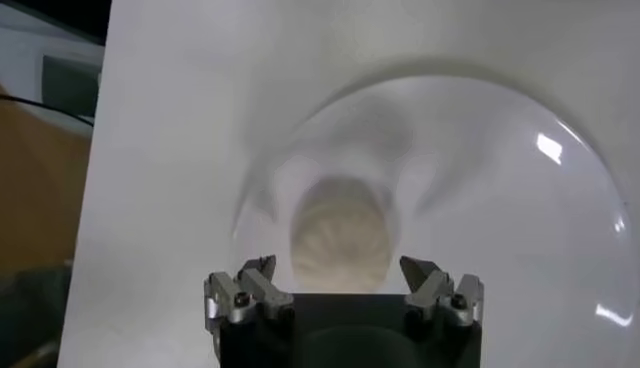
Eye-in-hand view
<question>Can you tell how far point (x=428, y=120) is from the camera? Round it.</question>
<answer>approximately 25 centimetres</answer>
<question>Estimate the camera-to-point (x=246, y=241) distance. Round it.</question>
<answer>approximately 25 centimetres</answer>
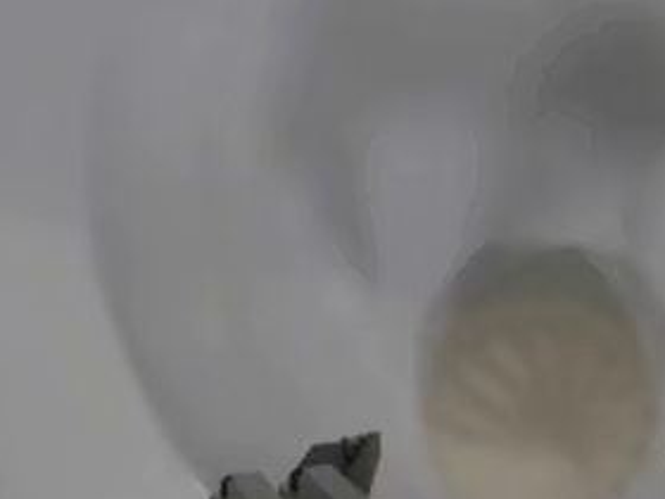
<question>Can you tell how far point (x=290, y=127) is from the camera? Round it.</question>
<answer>approximately 28 centimetres</answer>
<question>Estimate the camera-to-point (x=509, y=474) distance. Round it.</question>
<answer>approximately 27 centimetres</answer>
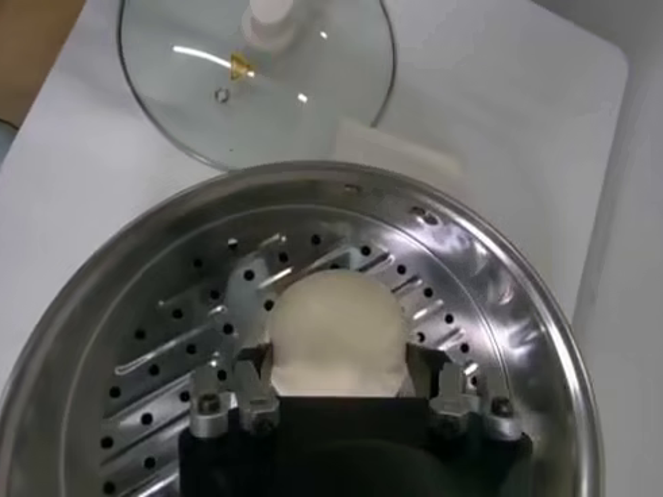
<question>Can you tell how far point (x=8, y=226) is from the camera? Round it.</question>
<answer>approximately 40 centimetres</answer>
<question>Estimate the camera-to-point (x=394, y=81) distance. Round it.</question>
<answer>approximately 51 centimetres</answer>
